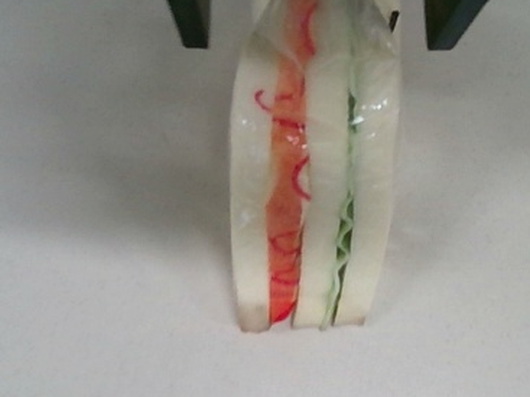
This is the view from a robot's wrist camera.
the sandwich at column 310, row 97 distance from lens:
0.15 m.
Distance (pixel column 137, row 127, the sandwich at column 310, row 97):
0.10 m.
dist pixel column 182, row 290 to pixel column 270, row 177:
0.07 m.
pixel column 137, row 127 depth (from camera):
0.23 m.
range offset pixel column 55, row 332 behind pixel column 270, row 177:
0.05 m.
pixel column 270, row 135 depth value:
0.16 m.
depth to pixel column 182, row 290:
0.21 m.
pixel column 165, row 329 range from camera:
0.21 m.
